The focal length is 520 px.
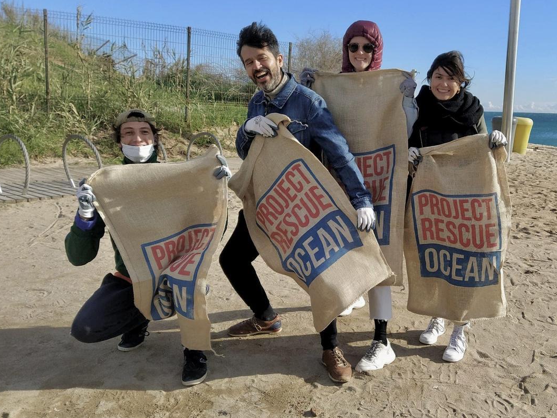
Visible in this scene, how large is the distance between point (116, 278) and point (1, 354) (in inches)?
34.0

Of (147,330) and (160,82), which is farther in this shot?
(160,82)

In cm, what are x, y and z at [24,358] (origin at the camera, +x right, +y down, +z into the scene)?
(-152, 89, 309)

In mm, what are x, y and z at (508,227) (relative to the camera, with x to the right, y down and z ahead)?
(1340, 106, 3021)

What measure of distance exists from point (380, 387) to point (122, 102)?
10417mm

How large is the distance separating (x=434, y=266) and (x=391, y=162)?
27.6 inches

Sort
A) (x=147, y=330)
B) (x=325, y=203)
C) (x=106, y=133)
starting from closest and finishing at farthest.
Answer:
(x=325, y=203), (x=147, y=330), (x=106, y=133)

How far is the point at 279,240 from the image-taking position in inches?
114

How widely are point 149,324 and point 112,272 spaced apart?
3.63 feet

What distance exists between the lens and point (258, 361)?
3103 millimetres

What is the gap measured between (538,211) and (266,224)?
557cm

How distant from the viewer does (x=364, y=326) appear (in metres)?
3.64

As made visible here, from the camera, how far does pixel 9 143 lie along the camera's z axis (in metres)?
9.73

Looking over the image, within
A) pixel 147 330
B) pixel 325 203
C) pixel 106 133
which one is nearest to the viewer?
pixel 325 203

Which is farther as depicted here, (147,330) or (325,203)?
(147,330)

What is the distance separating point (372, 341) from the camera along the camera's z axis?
3.35m

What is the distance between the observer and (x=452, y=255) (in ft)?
10.1

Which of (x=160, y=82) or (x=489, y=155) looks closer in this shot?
(x=489, y=155)

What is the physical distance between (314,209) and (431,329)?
4.31ft

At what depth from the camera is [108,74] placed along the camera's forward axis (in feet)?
39.8

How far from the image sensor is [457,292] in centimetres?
308

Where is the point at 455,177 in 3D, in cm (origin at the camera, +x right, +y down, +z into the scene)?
(103, -18, 302)

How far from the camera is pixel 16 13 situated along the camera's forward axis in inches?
641
